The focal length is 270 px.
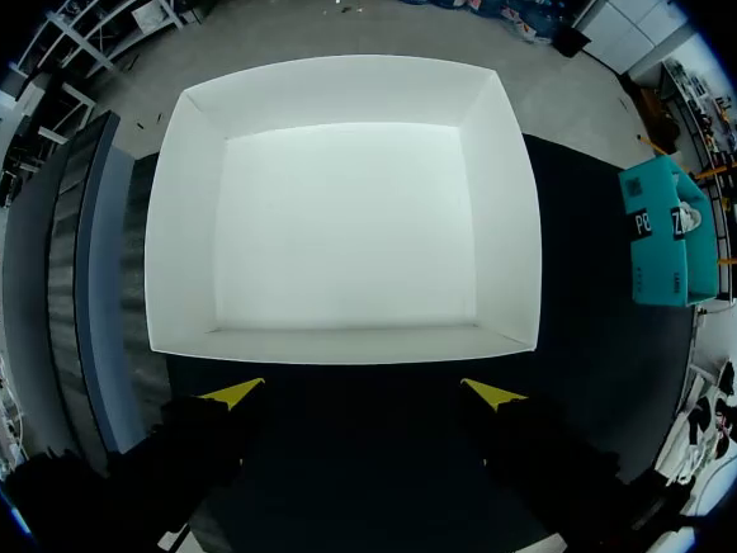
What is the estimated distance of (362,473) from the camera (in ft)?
1.112

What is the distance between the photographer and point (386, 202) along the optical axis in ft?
1.140

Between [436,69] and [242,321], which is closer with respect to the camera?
[436,69]

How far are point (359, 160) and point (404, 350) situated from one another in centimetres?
25.8

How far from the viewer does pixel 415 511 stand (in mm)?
337

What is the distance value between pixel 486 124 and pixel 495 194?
9.1cm

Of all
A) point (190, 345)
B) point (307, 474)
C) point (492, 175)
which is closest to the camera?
point (190, 345)

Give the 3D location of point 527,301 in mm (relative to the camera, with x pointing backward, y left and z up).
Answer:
(-224, -152, -23)

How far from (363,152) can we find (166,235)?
275mm

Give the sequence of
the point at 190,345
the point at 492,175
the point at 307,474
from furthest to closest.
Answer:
the point at 307,474
the point at 492,175
the point at 190,345

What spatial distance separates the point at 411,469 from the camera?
340 mm

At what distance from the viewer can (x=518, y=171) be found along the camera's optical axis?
22.6 cm

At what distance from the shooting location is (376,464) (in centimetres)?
34.0

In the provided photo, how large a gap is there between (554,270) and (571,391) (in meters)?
0.227

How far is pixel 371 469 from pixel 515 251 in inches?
14.58

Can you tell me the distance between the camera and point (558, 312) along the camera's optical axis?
0.353 m

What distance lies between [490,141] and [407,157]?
0.121 m

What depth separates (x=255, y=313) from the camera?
340mm

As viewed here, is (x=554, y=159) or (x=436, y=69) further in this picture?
(x=554, y=159)

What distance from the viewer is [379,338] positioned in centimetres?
29.3

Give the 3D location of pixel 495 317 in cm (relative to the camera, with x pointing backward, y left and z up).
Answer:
(-29.0, -15.0, -4.8)

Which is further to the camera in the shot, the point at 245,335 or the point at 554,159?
the point at 554,159

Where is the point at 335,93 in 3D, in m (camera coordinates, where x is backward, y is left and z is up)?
(-0.280, 0.041, 0.232)
